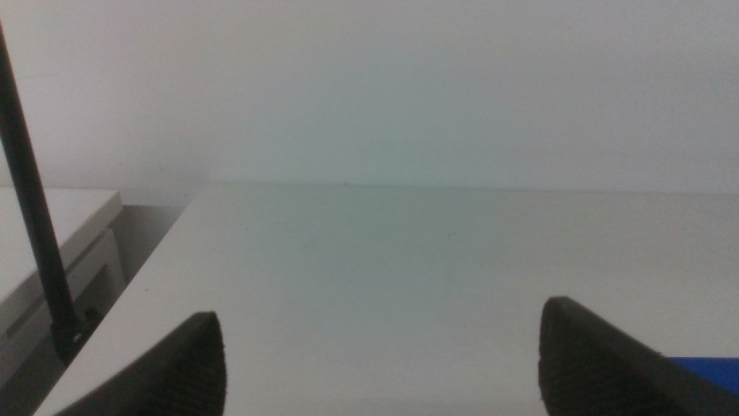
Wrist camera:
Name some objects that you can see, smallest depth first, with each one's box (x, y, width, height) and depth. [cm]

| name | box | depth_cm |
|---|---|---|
| black pole | [0, 24, 89, 340] | 46.2 |
| white cabinet | [0, 188, 126, 199] | 57.0 |

